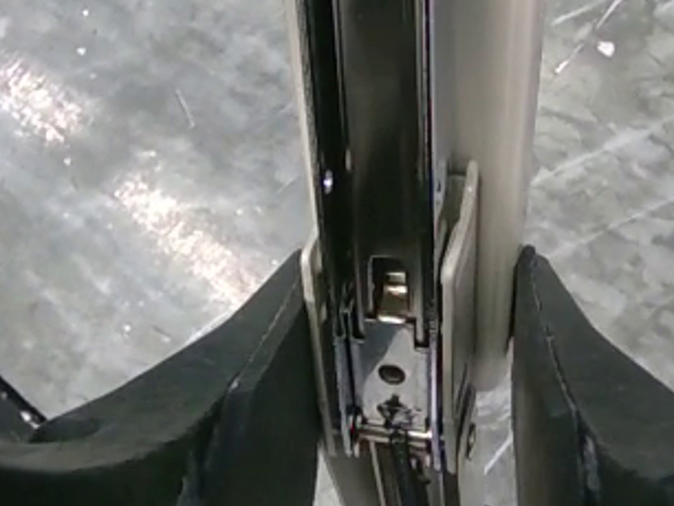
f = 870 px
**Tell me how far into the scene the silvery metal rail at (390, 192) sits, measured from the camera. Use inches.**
4.5 inches.

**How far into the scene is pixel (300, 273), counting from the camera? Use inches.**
5.2 inches.

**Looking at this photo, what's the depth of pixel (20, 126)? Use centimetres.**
36.1 centimetres.

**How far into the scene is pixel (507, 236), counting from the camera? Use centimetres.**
13.7 centimetres.

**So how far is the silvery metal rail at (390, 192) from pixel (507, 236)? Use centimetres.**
3.1 centimetres.

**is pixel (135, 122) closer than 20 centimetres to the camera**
No.

